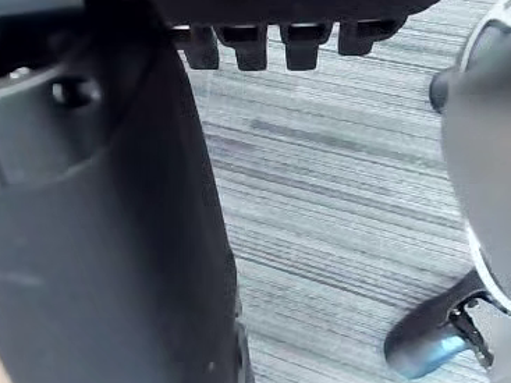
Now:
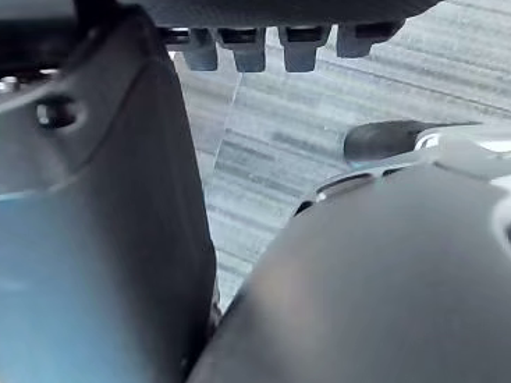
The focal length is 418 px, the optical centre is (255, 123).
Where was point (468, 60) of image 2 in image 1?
[439, 31]
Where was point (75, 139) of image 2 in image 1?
moved
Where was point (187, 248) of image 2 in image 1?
on the gripper
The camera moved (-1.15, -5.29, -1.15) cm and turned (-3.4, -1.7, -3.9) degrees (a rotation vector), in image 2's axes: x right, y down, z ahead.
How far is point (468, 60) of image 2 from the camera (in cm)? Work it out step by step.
In image 1: (439, 31)
Lens distortion: small
With the camera's turn undone = (439, 31) rotated by (3.4, 1.7, 3.9) degrees = (464, 17)
Shift in y = 17 − 60 = -43 px
Pixels from centre = 17 − 123 = -106 px
Depth = (focal length × move down − pixels from centre × move ahead) / shift = (418 × (-5.29) − (-106) × (-1.15)) / (-43) = (-2211.22 − 121.9) / (-43) = -2333.12 / (-43) = 54.3 cm
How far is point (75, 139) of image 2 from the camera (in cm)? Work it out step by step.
In image 1: it moved, so can't triangulate
Depth by eye ≈ 4.7 cm
